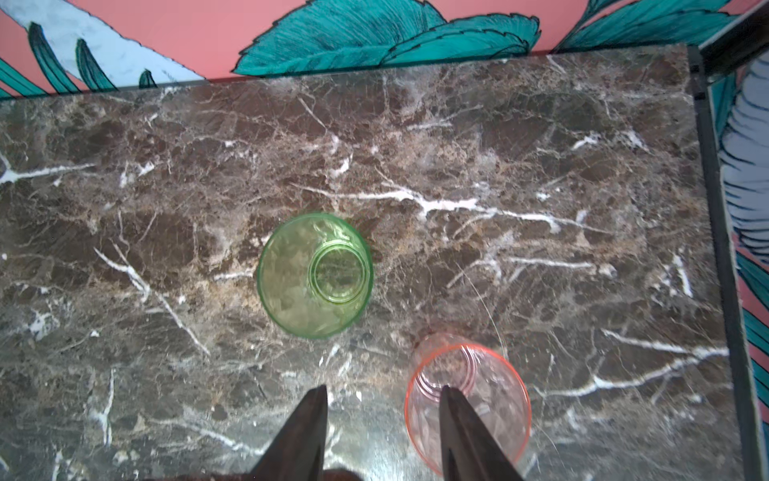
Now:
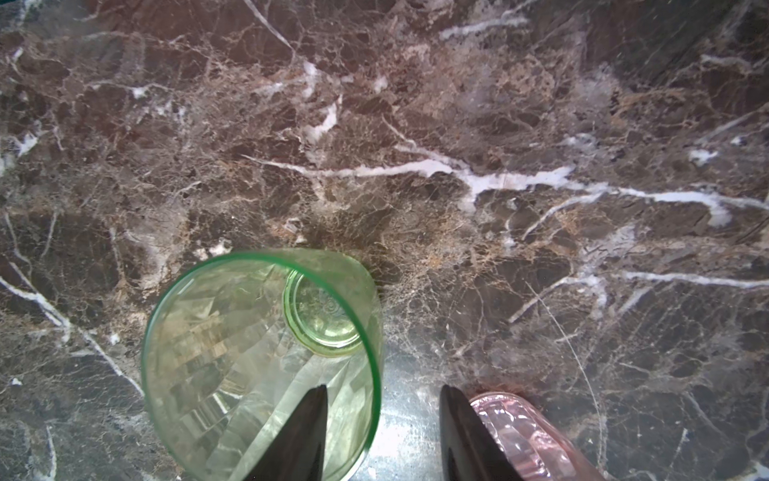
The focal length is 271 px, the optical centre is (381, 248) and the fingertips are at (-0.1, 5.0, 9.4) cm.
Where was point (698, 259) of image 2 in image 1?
[547, 251]
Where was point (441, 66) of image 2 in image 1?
[408, 143]
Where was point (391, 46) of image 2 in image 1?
[381, 131]
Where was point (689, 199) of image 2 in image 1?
[539, 218]
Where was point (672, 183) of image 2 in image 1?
[529, 210]
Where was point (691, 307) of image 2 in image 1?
[547, 279]
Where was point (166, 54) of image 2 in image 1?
[250, 124]
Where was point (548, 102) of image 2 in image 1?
[463, 165]
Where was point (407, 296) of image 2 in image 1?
[386, 271]
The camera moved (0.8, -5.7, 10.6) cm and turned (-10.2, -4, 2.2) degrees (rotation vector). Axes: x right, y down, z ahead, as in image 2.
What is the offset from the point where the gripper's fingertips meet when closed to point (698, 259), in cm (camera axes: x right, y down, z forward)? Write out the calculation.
Match in image 1: (547, 251)
Lens distortion: small
Without the rotation = (547, 251) rotated by (10.2, 4, -2.2) degrees = (576, 194)
Shift in x = 576 - 698 = -122 px
Pixels from centre = 576 - 381 = 195 px
Depth = (focal length × move right - pixels from centre × move ahead) / shift = (271 × 0.8 - 195 × 10.6) / (-122) = (216.8 - 2067) / (-122) = -1850.2 / (-122) = 15.2 cm
Right of the camera ≈ 17.9 cm
Down from the camera ≈ 0.5 cm
From the fingertips = (right, down, depth) - fingertips = (17.9, 0.5, 15.2) - (-0.1, 5.0, 9.4) = (18.0, -4.5, 5.8) cm
Between the fingers? no
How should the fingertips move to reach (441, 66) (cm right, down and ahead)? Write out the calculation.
Match in image 1: (408, 143)
Lens distortion: small
Without the rotation = (408, 143) rotated by (10.2, 4, -2.2) degrees = (425, 80)
Shift in x = 425 - 441 = -16 px
Pixels from centre = 425 - 381 = 44 px
Depth = (focal length × move right - pixels from centre × move ahead) / shift = (271 × 0.8 - 44 × 10.6) / (-16) = (216.8 - 466.4) / (-16) = -249.6 / (-16) = 15.6 cm
Right of the camera ≈ 3.5 cm
Down from the camera ≈ -9.8 cm
From the fingertips = (right, down, depth) - fingertips = (3.5, -9.8, 15.6) - (-0.1, 5.0, 9.4) = (3.6, -14.8, 6.2) cm
Between the fingers? no
